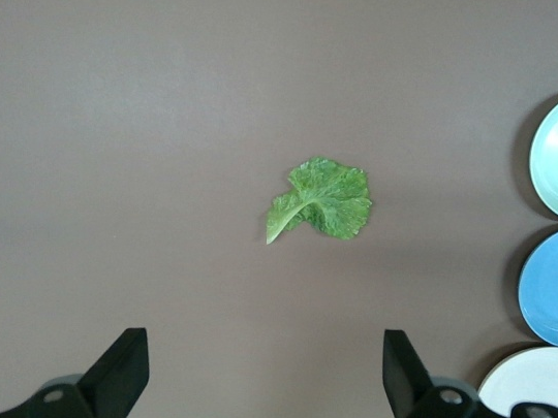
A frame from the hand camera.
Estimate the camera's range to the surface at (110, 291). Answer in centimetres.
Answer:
64.2
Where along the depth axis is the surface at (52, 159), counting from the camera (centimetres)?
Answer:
61.0
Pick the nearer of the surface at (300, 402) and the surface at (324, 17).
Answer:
surface at (324, 17)
